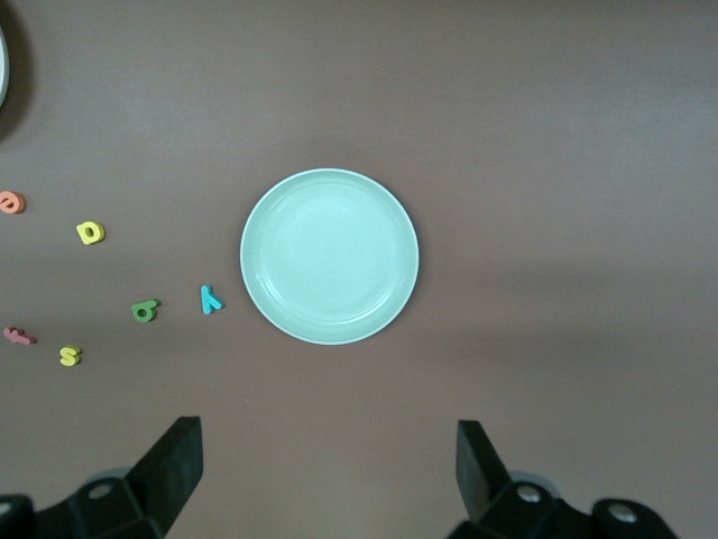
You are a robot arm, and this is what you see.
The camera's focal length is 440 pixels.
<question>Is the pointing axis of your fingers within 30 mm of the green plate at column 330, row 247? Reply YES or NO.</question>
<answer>NO</answer>
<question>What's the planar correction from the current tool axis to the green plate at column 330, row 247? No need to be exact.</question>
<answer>22 mm to the left, then 48 mm up.</answer>
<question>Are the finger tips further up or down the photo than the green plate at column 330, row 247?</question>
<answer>Down.</answer>
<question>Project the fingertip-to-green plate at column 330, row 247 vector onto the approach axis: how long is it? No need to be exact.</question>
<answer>Approximately 344 mm.</answer>
